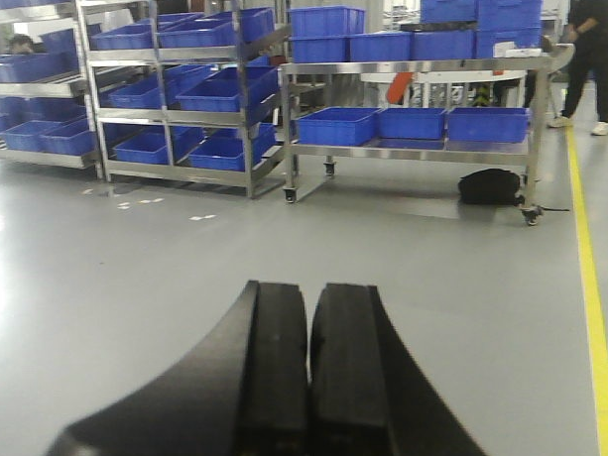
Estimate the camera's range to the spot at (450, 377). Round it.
Approx. 1.5 m
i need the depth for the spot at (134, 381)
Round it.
Approx. 1.5 m
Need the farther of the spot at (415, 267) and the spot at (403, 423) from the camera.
The spot at (415, 267)
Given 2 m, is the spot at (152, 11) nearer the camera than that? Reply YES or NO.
NO
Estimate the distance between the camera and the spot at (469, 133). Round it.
Approx. 2.9 m
